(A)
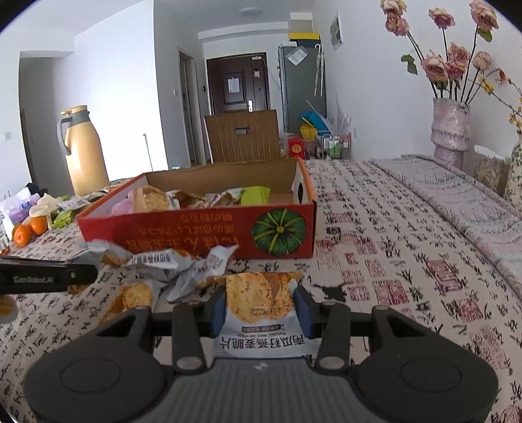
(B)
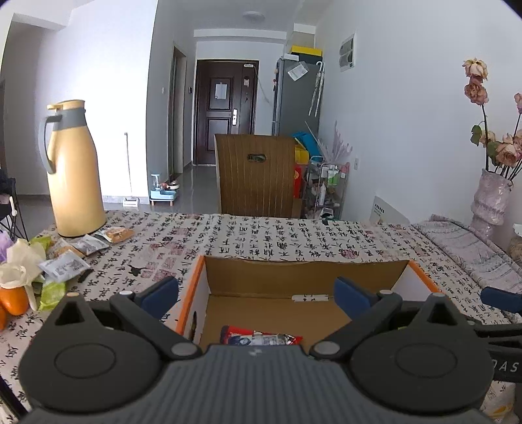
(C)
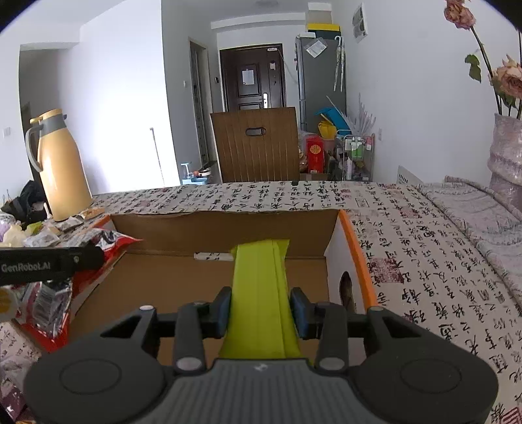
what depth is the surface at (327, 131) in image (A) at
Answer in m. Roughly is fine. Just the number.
2.38

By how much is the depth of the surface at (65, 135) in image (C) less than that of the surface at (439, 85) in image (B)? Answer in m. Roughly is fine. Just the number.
0.33

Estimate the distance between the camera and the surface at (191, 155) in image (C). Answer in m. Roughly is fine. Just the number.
3.03

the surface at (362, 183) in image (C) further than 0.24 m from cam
Yep

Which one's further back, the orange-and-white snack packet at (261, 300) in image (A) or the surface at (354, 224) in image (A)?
surface at (354, 224) in image (A)

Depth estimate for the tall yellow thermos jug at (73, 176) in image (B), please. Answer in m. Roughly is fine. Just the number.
0.41

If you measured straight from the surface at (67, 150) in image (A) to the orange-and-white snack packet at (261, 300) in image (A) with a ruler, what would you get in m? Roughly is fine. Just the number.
0.80

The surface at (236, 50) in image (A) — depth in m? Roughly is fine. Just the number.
3.65

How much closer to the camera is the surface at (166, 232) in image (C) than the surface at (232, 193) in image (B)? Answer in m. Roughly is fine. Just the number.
0.81

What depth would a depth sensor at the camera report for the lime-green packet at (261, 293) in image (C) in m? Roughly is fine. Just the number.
0.13

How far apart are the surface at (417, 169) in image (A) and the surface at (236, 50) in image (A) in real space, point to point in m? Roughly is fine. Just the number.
4.65

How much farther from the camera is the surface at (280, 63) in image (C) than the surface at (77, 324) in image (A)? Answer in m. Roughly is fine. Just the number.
3.42

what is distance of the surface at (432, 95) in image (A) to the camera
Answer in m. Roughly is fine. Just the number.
0.67

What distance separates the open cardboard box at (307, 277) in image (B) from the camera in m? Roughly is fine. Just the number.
0.34

